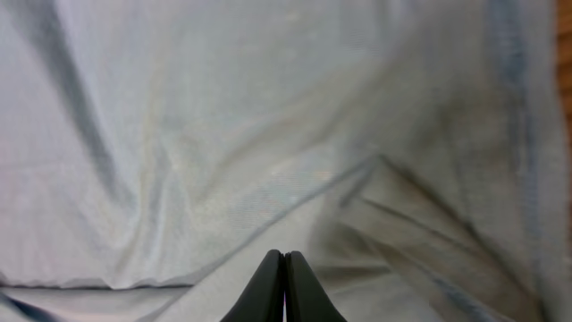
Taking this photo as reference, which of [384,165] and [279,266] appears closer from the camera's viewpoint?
[279,266]

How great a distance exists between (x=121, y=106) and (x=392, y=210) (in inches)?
6.19

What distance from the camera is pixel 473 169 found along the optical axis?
0.110 metres

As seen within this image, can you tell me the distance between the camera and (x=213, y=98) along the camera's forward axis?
0.473 feet

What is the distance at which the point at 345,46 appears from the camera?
4.55 inches

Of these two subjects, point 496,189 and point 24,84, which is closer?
point 496,189

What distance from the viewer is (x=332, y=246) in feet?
0.464

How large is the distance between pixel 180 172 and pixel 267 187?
5.4 cm

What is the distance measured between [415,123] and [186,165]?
11.8 cm

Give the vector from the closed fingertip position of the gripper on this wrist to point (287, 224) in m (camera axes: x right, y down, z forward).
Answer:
(0.002, -0.002, 0.053)

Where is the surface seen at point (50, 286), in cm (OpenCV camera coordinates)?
(-20.9, 11.4, 25.7)

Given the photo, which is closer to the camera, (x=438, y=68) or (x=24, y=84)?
(x=438, y=68)

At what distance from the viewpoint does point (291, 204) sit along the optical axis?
0.470 ft

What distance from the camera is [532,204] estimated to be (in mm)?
106

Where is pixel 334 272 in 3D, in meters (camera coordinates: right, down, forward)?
(0.026, 0.056, 0.145)

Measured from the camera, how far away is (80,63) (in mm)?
171

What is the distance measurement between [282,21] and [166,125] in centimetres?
8.4

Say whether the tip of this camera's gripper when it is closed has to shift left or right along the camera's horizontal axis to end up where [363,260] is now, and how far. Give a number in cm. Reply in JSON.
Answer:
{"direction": "right", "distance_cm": 3.8}

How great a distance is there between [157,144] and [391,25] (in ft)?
0.437

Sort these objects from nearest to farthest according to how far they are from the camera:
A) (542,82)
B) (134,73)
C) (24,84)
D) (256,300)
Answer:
(256,300) → (542,82) → (134,73) → (24,84)

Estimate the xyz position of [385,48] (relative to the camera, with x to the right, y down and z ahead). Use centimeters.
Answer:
(3.9, -4.3, 11.1)

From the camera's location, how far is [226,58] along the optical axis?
13.6 cm

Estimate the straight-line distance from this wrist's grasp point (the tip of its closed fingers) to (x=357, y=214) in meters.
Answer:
0.052

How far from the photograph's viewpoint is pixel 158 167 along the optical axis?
6.70 inches

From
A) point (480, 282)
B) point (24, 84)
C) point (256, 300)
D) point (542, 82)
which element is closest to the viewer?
point (256, 300)

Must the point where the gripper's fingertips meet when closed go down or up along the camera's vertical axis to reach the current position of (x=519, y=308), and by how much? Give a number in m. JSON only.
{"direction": "down", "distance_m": 0.026}
